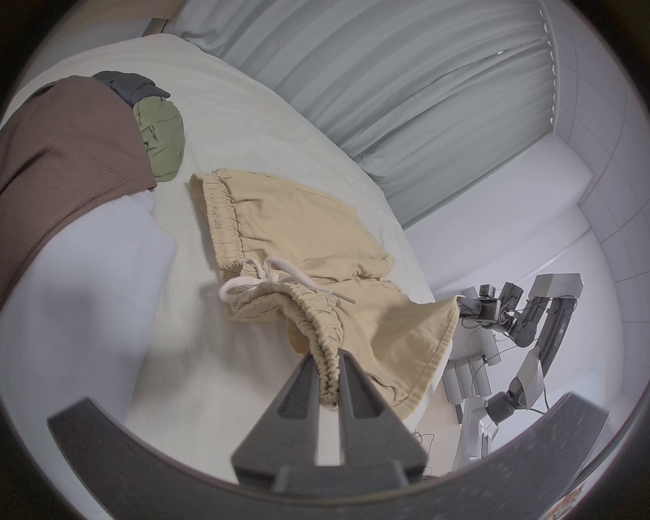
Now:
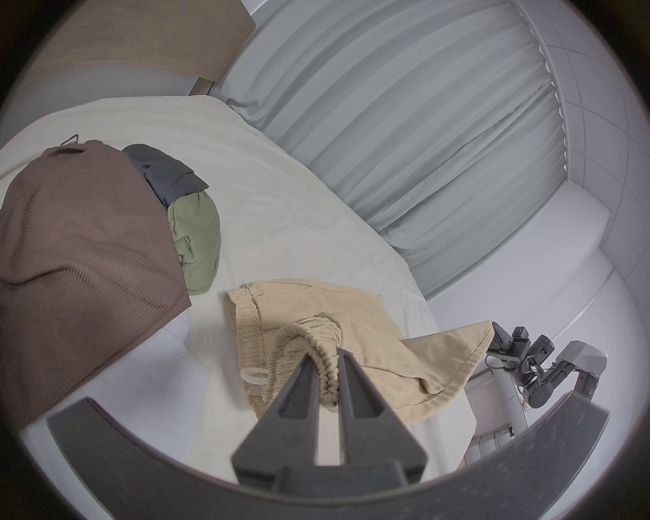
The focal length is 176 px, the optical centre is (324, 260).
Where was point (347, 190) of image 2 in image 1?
[317, 114]
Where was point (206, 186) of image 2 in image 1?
[168, 95]
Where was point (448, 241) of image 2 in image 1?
[424, 171]
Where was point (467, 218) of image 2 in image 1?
[444, 149]
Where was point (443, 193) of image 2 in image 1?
[420, 120]
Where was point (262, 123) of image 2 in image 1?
[221, 50]
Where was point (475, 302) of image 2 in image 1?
[450, 233]
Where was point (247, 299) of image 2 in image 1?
[214, 178]
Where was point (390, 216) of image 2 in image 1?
[364, 141]
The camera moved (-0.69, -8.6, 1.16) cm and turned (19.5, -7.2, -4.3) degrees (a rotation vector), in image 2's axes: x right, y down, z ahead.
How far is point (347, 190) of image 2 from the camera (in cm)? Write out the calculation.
Match in image 1: (317, 114)
Lens distortion: too large to triangulate
Depth ≈ 114.7 cm
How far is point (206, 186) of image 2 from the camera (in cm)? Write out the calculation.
Match in image 1: (168, 95)
Lens distortion: too large to triangulate
Depth ≈ 24.4 cm
